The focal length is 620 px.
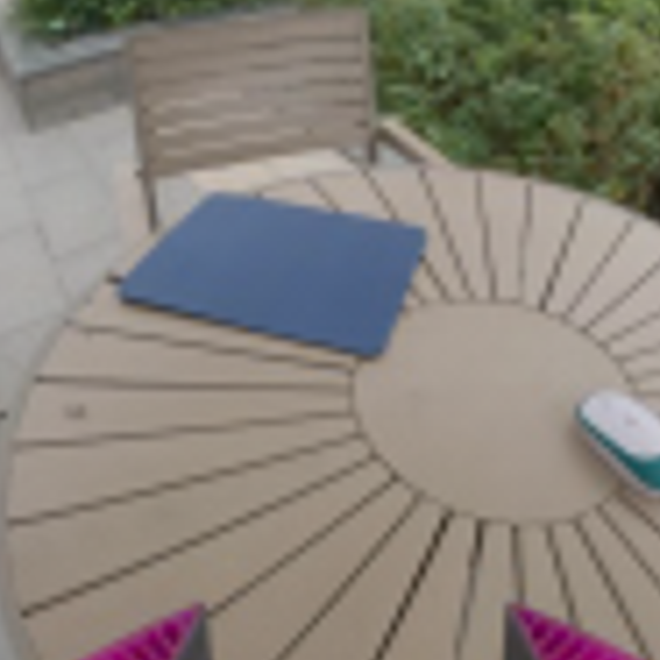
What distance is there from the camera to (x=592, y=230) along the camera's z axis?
68.1 cm

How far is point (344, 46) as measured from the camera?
1137 mm

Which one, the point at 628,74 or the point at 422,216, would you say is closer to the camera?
the point at 422,216

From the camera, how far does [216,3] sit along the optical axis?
9.959ft

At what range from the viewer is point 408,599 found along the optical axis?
359mm

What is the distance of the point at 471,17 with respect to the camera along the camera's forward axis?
2404 mm

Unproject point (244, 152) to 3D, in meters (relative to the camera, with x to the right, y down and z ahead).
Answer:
(-0.162, -0.336, 1.134)

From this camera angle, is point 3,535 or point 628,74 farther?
point 628,74

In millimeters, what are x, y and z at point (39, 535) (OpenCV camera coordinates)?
(-200, 135, 372)

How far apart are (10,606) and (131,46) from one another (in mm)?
954

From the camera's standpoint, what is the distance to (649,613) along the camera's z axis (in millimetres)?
334

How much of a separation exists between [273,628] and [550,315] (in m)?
0.380

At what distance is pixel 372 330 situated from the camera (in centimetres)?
52.9

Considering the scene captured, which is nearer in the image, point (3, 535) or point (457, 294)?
point (3, 535)

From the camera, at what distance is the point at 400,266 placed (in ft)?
1.969

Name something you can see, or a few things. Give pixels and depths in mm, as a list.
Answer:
- small mouse (642, 443): 402 mm
- round slatted wooden table (422, 514): 398 mm
- dark blue mouse mat (273, 273): 587 mm
- wooden chair (259, 88): 1104 mm

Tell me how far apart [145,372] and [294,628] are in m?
0.246

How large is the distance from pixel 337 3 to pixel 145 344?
8.536 ft
